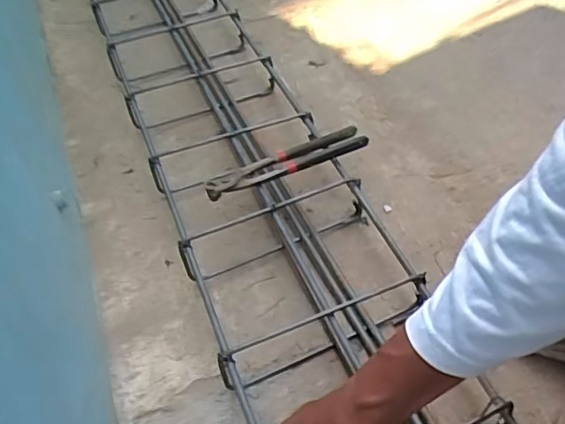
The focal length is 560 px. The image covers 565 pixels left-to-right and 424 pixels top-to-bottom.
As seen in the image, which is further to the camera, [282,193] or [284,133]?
[284,133]

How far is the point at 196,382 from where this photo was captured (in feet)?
2.061

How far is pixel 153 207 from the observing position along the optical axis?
2.745 feet

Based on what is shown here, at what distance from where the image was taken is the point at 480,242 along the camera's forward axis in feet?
1.191

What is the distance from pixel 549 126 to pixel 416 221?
0.250 metres

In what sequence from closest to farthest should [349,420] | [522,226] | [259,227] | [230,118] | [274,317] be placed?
1. [522,226]
2. [349,420]
3. [274,317]
4. [259,227]
5. [230,118]

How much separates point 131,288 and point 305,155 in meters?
0.281

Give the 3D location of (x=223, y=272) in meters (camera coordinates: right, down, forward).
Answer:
(-0.074, 0.077, 0.730)

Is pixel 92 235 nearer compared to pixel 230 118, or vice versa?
pixel 92 235

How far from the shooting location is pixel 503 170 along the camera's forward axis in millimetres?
764

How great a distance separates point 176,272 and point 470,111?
499 mm

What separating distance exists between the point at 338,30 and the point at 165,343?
678 mm

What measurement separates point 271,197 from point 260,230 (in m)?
0.055

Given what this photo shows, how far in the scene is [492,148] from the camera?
79.7cm

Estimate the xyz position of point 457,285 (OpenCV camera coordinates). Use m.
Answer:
(0.115, 0.049, 0.364)

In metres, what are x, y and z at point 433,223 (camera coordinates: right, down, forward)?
(0.200, 0.015, 0.736)

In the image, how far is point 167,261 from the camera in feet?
2.504

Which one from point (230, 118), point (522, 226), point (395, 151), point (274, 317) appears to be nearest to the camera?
point (522, 226)

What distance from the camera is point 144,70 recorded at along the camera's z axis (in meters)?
1.044

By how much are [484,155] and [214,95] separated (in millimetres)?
449

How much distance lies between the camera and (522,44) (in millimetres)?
937

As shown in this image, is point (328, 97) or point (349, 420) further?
point (328, 97)

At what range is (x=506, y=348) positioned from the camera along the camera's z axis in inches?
13.98
